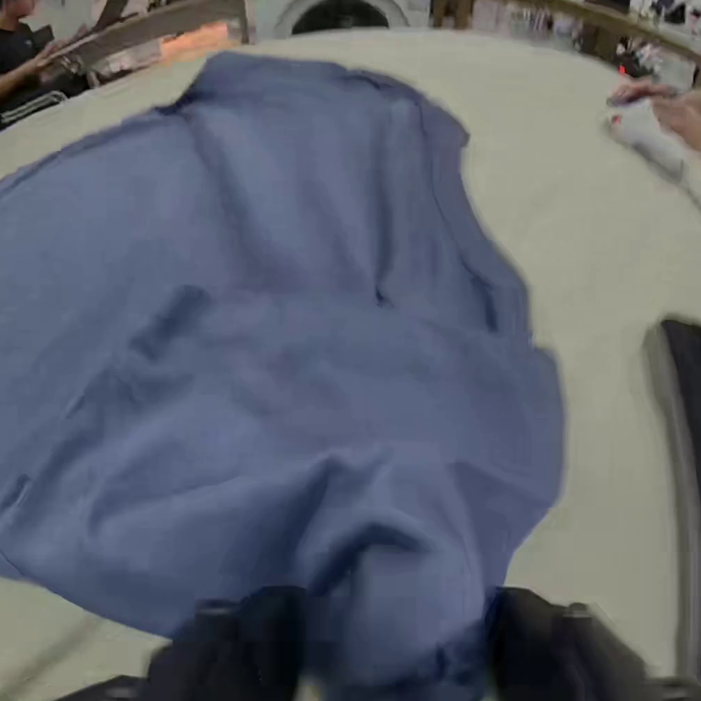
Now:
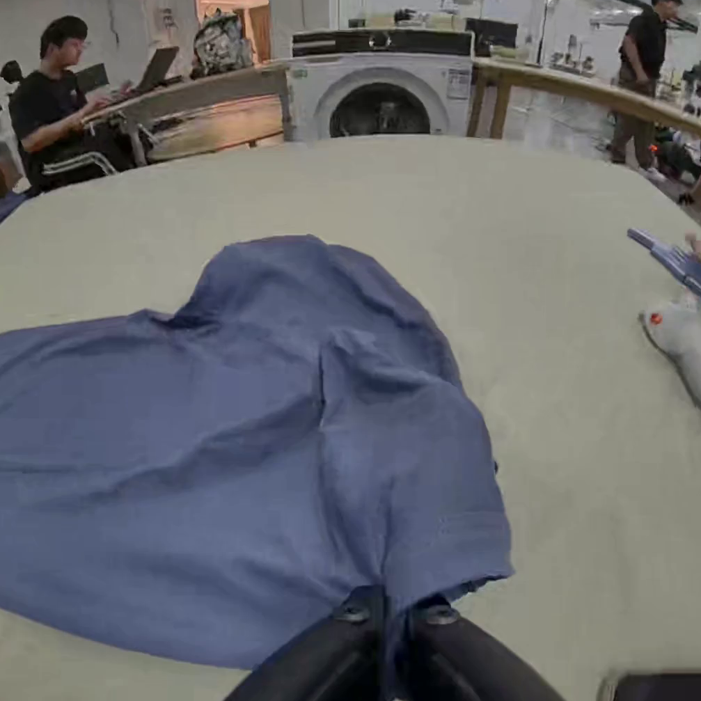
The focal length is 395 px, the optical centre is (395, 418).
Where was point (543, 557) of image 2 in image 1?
[543, 229]
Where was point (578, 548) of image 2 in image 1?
[577, 229]
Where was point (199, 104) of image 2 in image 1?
[155, 37]
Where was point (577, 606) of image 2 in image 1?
[591, 267]
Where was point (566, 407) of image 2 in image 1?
[541, 153]
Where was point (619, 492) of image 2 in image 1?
[607, 204]
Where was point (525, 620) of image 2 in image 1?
[539, 270]
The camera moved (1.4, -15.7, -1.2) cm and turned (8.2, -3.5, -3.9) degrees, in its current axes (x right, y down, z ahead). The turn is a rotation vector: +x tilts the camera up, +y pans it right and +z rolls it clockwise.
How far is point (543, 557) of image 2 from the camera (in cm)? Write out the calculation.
Same point in image 1: (543, 229)
Lens distortion: too large to triangulate
Estimated depth ≈ 22.0 cm
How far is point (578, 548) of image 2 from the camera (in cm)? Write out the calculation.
Same point in image 1: (577, 229)
Lens distortion: too large to triangulate
Estimated depth ≈ 22.2 cm
